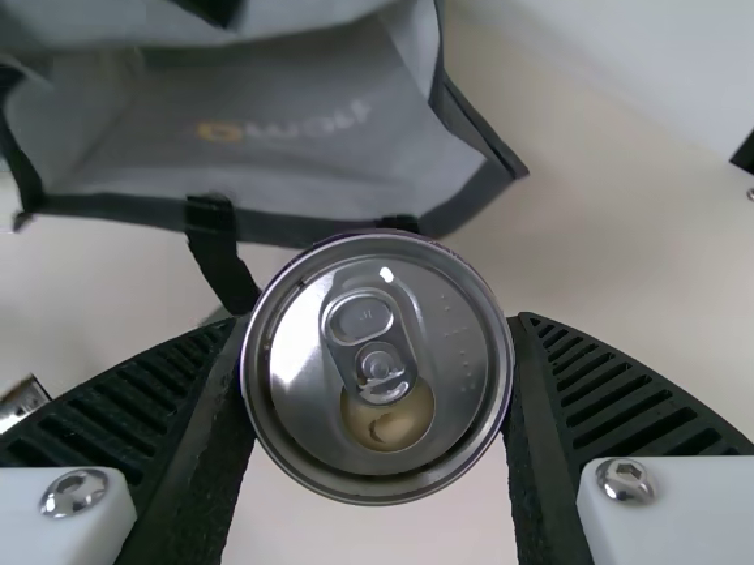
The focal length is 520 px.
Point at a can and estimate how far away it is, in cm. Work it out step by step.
Location: (378, 349)
Edges: (240, 367), (513, 367)
Size in the image = 513 − 240 = 273 px
Physical size ≈ 5.3 cm
Depth = focal length × physical size / size in the image = 520 × 5.3 / 273 = 10.1 cm
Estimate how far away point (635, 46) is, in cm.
45.4
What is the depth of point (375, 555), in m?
0.365
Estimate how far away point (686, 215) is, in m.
0.456
